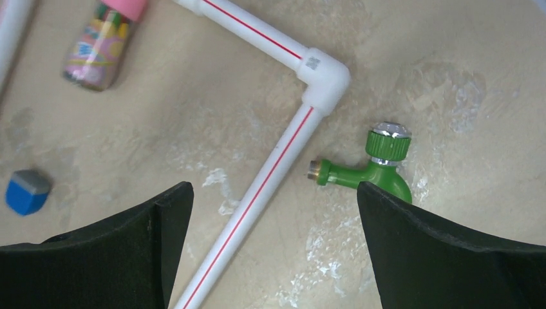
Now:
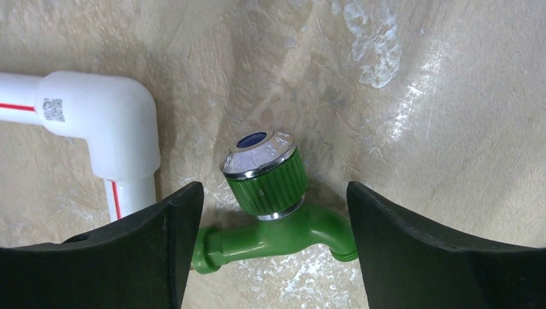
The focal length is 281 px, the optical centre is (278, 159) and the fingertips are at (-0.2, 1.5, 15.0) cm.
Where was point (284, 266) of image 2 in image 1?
[352, 207]
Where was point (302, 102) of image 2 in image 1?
[416, 121]
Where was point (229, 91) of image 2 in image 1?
[383, 98]
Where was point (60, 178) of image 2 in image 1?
[257, 96]
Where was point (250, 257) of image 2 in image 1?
[349, 186]
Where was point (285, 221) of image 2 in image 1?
[385, 169]
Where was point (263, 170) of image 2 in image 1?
[399, 136]
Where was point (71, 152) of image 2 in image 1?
[274, 86]
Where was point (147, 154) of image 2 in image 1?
[333, 106]
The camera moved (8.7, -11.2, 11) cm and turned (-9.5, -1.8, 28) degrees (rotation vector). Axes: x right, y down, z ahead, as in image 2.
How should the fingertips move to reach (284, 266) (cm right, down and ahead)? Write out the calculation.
Same point in image 1: (352, 207)
Lens distortion: small
With the camera's turn undone = (352, 207) rotated by (9.5, 1.8, -28) degrees = (364, 119)
Shift in y = 119 - 266 = -147 px
Pixels from centre = 119 - 159 = -40 px
Depth = (focal length * move down - pixels from centre * move ahead) / shift = (281 * (-11.2) - (-40) * 11) / (-147) = (-3147.2 - (-440)) / (-147) = -2707.2 / (-147) = 18.4 cm
Right of the camera = (x - centre x) * depth / focal length = (284 - 278) * 18.4 / 281 = 0.4 cm
Down from the camera = (y - centre y) * depth / focal length = (266 - 159) * 18.4 / 281 = 7.0 cm
Offset = (right, down, depth) - fingertips = (0.4, 7.0, 18.4) - (-0.2, 1.5, 15.0) = (0.6, 5.5, 3.4) cm
Between the fingers? no
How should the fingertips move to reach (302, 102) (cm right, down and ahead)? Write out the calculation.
Same point in image 1: (416, 121)
Lens distortion: small
With the camera's turn undone = (416, 121) rotated by (9.5, 1.8, -28) degrees = (387, 5)
Shift in y = 5 - 102 = -97 px
Pixels from centre = 5 - 159 = -154 px
Depth = (focal length * move down - pixels from centre * move ahead) / shift = (281 * (-11.2) - (-154) * 11) / (-97) = (-3147.2 - (-1694)) / (-97) = -1453.2 / (-97) = 15.0 cm
Right of the camera = (x - centre x) * depth / focal length = (302 - 278) * 15.0 / 281 = 1.3 cm
Down from the camera = (y - centre y) * depth / focal length = (102 - 159) * 15.0 / 281 = -3.0 cm
Offset = (right, down, depth) - fingertips = (1.3, -3.0, 15.0) - (-0.2, 1.5, 15.0) = (1.5, -4.5, 0.0) cm
Between the fingers? no
